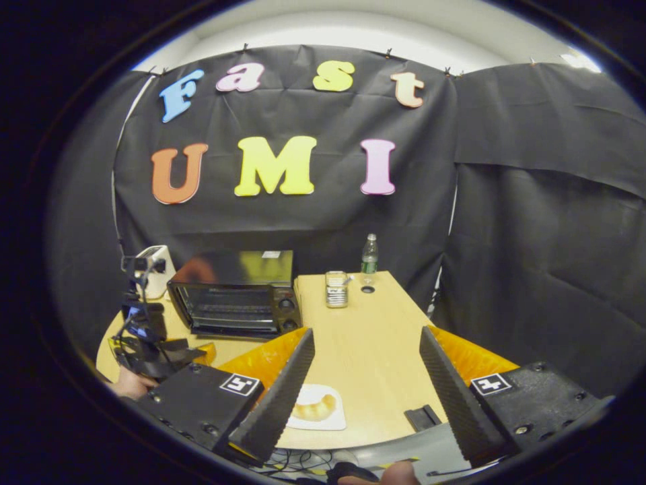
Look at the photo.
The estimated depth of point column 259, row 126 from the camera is 32.2 in.
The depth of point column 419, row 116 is 34.2 in.
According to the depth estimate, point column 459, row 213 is 38.4 in from the camera.
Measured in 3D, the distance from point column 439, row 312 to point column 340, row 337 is 34.3 in.
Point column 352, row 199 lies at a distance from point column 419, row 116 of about 25.5 in.
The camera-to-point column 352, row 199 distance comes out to 38.0 in.
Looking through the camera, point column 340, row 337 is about 21.1 in away.
